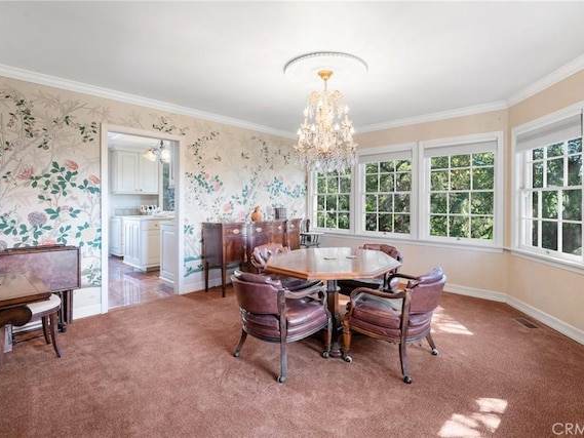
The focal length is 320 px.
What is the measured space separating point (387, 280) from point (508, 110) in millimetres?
2763

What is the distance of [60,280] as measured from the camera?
3.17m

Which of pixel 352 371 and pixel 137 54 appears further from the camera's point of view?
pixel 137 54

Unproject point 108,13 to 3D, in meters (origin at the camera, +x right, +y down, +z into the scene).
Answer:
(-1.27, -1.42, 2.24)

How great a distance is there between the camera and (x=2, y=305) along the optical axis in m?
1.74

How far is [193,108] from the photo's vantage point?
4369mm

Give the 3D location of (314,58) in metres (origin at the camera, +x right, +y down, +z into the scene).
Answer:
(0.20, -1.37, 2.70)

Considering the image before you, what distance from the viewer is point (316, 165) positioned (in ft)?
10.2

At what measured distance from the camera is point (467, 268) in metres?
4.25

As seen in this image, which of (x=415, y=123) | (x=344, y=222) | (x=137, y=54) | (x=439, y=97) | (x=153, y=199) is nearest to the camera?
(x=137, y=54)

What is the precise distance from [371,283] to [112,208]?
21.0ft

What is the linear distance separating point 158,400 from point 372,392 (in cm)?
140

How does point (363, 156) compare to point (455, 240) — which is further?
point (363, 156)

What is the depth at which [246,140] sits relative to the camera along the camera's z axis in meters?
5.12

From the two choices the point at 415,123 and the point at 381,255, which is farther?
the point at 415,123

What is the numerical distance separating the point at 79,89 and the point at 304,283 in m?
3.20

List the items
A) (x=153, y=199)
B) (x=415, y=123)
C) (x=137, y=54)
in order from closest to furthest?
(x=137, y=54) < (x=415, y=123) < (x=153, y=199)

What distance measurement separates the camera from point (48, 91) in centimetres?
338

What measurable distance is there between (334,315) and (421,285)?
36.5 inches

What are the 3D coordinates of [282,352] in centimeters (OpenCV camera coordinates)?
(-6, 97, 231)

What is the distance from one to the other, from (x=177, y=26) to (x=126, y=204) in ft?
19.5

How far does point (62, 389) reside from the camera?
2230 mm

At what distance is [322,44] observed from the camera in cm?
255
